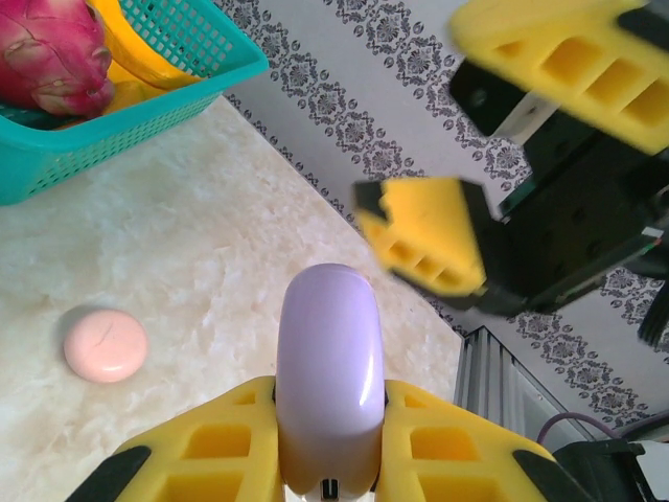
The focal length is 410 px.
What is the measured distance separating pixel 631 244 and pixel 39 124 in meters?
0.395

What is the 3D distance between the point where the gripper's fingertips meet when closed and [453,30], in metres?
0.098

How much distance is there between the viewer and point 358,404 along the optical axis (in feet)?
0.228

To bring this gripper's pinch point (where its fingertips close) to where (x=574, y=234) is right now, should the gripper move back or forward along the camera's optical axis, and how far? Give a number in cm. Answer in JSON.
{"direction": "forward", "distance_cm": 6.0}

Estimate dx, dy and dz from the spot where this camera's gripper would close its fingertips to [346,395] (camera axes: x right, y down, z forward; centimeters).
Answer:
(0.2, -1.0, -2.4)

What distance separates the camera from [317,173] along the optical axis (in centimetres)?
67.2

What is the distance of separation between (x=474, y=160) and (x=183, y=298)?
1.440 ft

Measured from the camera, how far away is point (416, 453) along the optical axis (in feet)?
0.221

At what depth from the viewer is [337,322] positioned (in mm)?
74

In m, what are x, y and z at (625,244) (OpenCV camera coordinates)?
(0.099, -0.003, 0.135)

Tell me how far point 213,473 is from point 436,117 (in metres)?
0.585

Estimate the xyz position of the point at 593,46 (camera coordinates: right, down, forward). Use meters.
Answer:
(0.062, -0.049, 0.095)

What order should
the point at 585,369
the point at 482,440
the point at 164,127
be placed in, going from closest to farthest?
the point at 482,440 < the point at 164,127 < the point at 585,369

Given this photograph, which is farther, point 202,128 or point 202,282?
point 202,128

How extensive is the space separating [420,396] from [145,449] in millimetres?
51

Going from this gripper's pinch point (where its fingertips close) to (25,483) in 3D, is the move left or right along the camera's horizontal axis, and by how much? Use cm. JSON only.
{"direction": "left", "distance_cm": 15.8}

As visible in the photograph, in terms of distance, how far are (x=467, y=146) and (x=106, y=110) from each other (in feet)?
1.472

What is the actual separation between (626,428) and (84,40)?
34.86 inches

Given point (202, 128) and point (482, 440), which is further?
point (202, 128)

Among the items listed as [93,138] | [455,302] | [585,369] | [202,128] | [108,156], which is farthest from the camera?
[585,369]

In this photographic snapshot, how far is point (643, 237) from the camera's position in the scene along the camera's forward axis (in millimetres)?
131

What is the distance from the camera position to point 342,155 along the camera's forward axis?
2.113ft

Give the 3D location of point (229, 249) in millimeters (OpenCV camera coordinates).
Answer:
(-97, -5, 409)

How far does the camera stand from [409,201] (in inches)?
6.74

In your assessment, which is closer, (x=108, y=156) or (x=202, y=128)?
(x=108, y=156)

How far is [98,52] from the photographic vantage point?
313mm

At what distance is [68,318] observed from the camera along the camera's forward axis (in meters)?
0.273
